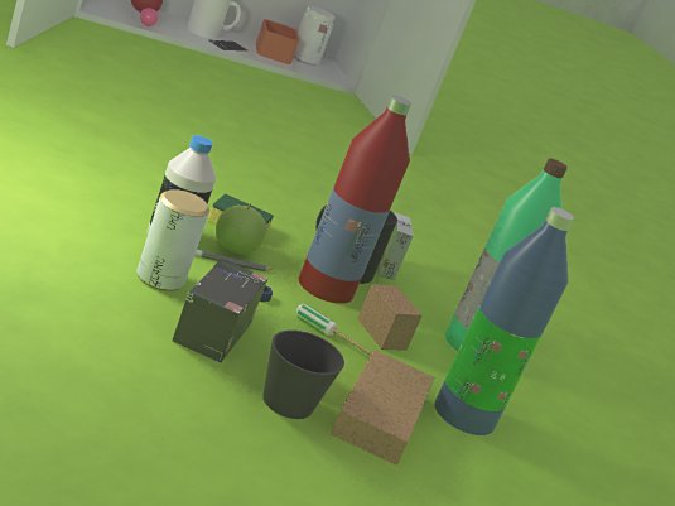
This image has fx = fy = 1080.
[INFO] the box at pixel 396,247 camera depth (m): 1.7
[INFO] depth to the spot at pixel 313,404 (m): 1.3
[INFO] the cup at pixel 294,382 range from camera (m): 1.3
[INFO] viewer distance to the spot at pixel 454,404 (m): 1.4
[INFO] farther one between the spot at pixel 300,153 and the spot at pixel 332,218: spot at pixel 300,153
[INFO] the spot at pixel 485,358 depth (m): 1.4
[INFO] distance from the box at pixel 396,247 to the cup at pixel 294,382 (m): 0.5
